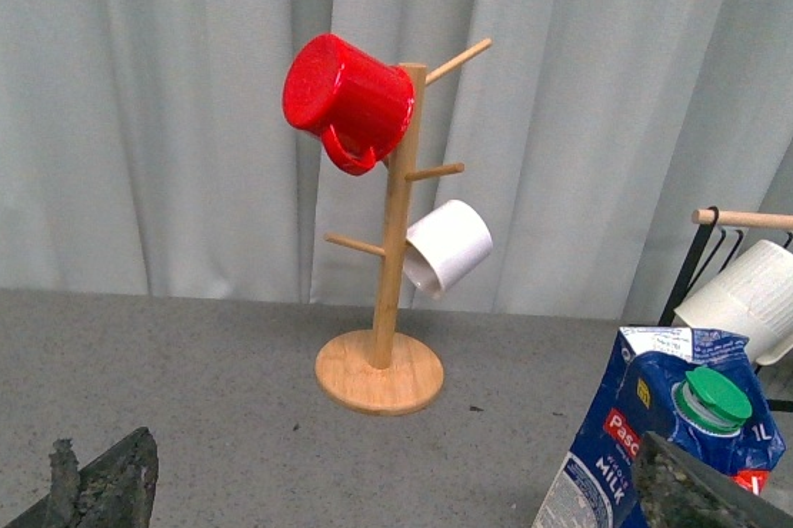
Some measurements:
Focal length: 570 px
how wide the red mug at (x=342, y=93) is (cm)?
9.2 cm.
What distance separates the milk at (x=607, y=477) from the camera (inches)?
12.4 in.
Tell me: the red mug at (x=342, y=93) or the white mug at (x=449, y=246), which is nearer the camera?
The red mug.
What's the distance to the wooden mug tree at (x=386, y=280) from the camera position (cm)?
51.0 cm.
